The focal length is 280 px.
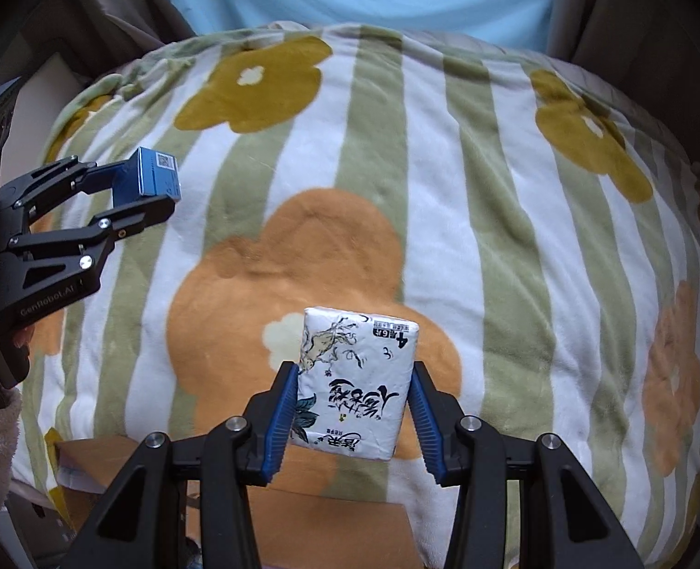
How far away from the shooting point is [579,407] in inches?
6.97

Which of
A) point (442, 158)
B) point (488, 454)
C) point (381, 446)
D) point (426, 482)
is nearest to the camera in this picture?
point (488, 454)

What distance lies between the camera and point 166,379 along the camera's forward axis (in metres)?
0.196

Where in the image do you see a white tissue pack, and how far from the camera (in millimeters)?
(357,380), 103 millimeters

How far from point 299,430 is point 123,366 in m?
0.217

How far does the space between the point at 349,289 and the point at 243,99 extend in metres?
0.246

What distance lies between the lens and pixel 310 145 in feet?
0.767

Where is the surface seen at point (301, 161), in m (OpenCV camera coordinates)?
(-0.043, -0.109, 0.231)

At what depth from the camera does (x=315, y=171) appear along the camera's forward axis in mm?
230

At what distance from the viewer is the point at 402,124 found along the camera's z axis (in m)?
0.243

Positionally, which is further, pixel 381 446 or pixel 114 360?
pixel 114 360

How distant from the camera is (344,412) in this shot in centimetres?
10.2

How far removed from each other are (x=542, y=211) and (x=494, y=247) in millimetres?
78

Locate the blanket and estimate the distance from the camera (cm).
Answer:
(442, 191), 23.0 cm

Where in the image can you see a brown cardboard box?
[332, 518]

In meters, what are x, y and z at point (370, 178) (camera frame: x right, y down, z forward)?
(0.018, -0.092, 0.231)

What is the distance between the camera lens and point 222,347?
20.1 centimetres

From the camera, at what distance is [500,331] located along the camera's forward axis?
7.93 inches

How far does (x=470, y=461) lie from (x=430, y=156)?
24.8 centimetres

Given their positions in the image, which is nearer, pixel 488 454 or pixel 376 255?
pixel 488 454
